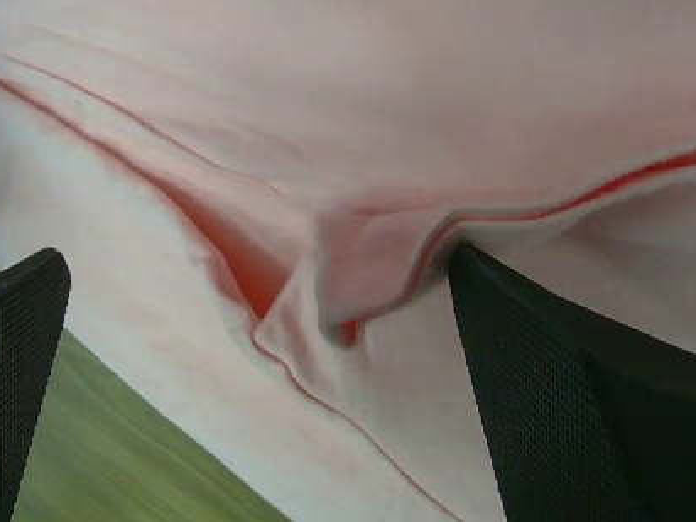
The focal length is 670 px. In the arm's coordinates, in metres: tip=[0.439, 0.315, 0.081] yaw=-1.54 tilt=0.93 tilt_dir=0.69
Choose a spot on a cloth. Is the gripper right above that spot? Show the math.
Cloth: at (522, 32)
Going straight down, the gripper lands at: (381, 216)
Error right in the picture ≈ 0.037 m
Error up in the picture ≈ 0.051 m
Picture right, in the arm's axes = (cos(yaw), sin(yaw)) = (cos(-1.54), sin(-1.54)) = (0.031, -1.000)
Picture up, in the arm's axes = (-sin(yaw), cos(yaw)) = (1.000, 0.031)
Move = error right * picture right + error up * picture up = 0.037 * (0.031, -1.000) + 0.051 * (1.000, 0.031) = (0.052, -0.035) m
Target = tip + move = (0.439, 0.315) + (0.052, -0.035) = (0.491, 0.280) m
Length of the move = sqrt(0.052^2 + (-0.035)^2) = 0.063 m
Lined up (within 0.02 m)? 0.063 >= 0.02, so no
